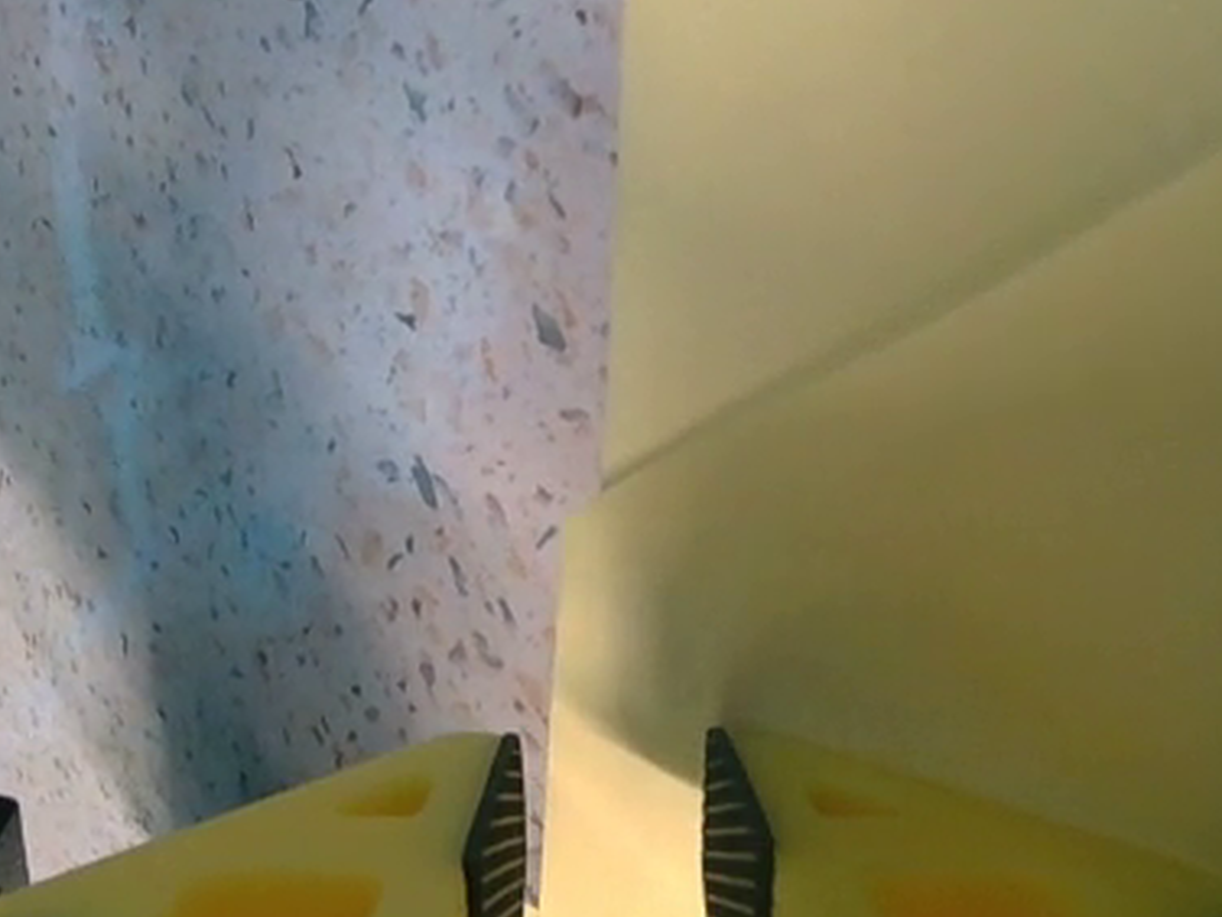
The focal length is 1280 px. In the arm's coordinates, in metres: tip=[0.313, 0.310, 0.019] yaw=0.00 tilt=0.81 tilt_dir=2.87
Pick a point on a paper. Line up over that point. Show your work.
Paper: pixel (1194, 160)
Spot straight below the gripper: (674, 758)
Gap right in the image ≈ 0.034 m
Gap up in the image ≈ 0.049 m
Image right, in the arm's axes = (cos(yaw), sin(yaw)) = (cos(0.00), sin(0.00)) = (1.000, 0.000)
Image up, in the arm's axes = (-sin(yaw), cos(yaw)) = (0.000, 1.000)
Move = gap right * image right + gap up * image up = 0.034 * (1.000, 0.000) + 0.049 * (0.000, 1.000) = (0.034, 0.049) m
Target = tip + move = (0.313, 0.310) + (0.034, 0.049) = (0.347, 0.359) m
Distance to move = sqrt(0.034^2 + 0.049^2) = 0.060 m
Lined up already (within 0.02 m)? 0.060 >= 0.02, so no
